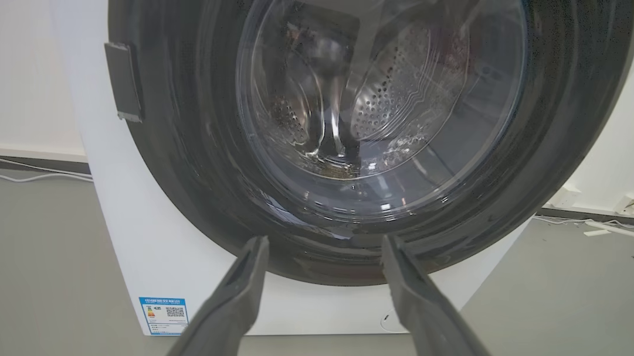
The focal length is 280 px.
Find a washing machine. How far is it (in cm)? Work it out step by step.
Pixel: (321, 125)
Edges: (90, 167), (575, 167)
Size in pixels = 575 - 90 = 485 px
Real size ~ 53.4 cm
Distance = focal length * real size / size in pixels = 280 * 53.4 / 485 = 30.8 cm
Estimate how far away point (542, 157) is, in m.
0.313
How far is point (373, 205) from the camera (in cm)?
38.0
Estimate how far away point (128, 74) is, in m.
0.219
